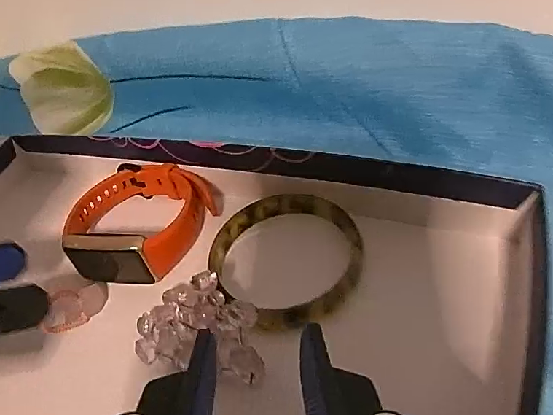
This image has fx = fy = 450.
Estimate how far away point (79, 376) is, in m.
0.165
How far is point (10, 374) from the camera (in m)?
0.172
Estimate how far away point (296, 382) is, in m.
0.145
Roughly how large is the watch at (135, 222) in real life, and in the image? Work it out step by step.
Real span ≈ 6.7 cm
Endpoints: (83, 275), (188, 171)
Span in pixels = √((188 − 83)² + (275 − 171)²) = 148 px
